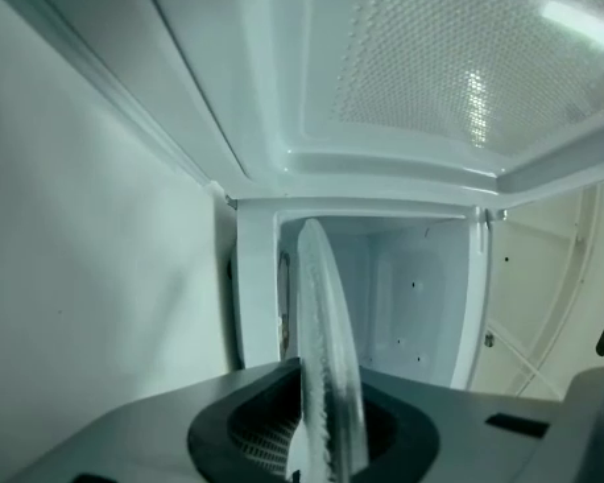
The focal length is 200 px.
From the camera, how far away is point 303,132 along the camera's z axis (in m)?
0.085

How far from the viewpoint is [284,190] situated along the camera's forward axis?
0.408 ft

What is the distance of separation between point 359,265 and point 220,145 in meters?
0.355

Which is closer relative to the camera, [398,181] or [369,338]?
[398,181]

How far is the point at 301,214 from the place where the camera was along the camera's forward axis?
0.156 m

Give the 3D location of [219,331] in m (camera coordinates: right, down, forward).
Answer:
(-0.070, 0.075, 0.150)

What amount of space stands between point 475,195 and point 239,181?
0.521 ft

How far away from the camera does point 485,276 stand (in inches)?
5.81

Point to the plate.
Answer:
[326, 382]

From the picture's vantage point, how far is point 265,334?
13.8 centimetres

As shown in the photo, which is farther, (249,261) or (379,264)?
(379,264)

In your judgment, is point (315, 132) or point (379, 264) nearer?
point (315, 132)

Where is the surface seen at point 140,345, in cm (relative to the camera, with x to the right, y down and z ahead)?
(-7.2, 4.4, 6.8)

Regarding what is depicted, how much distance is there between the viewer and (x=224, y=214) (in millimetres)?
170

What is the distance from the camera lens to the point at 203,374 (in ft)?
0.381

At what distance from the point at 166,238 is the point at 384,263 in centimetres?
34.9

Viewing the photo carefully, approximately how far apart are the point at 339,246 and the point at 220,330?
0.285m

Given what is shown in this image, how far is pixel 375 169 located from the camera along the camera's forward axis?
3.95 inches
